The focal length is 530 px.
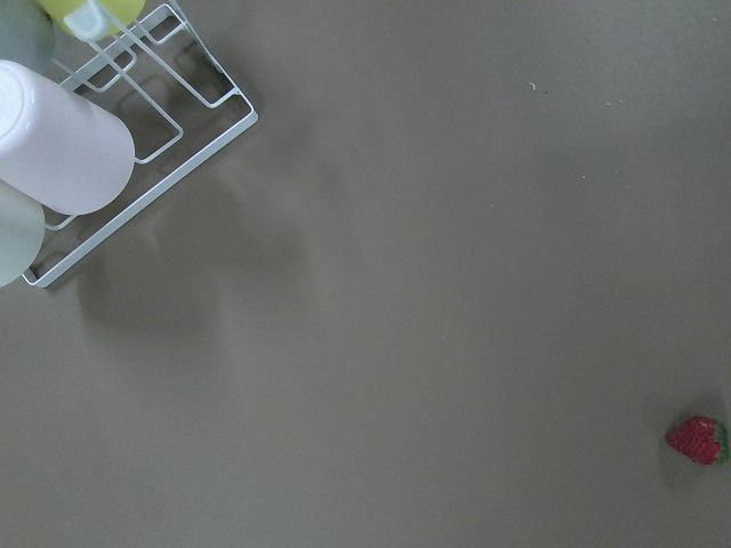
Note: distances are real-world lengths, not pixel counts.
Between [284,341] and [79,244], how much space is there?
187 millimetres

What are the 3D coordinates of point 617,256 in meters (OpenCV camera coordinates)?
(0.188, -0.016, 0.399)

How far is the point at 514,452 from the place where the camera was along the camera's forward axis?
0.382m

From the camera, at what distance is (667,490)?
1.215 ft

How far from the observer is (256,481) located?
392mm

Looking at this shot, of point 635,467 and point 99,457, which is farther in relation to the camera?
point 99,457

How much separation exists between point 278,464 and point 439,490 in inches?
4.68

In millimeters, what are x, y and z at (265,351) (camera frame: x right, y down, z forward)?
(-77, 57, 406)

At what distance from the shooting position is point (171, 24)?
1.490 ft

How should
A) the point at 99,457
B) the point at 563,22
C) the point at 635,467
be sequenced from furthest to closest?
the point at 563,22, the point at 99,457, the point at 635,467

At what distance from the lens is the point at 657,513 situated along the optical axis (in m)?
0.369

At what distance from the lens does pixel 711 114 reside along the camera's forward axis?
1.348 ft

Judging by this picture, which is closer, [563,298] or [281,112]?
[563,298]

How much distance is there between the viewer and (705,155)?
0.406 m

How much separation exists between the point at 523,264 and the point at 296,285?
17.5 centimetres

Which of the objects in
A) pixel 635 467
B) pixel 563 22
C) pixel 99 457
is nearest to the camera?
pixel 635 467

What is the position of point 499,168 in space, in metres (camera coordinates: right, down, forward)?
(0.105, -0.085, 0.416)

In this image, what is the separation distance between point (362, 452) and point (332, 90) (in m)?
0.287

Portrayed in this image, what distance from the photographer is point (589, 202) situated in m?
0.407

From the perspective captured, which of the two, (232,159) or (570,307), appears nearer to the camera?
(570,307)

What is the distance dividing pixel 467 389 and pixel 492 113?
218mm

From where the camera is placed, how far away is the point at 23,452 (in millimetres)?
408

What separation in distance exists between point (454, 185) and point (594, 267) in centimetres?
12.2
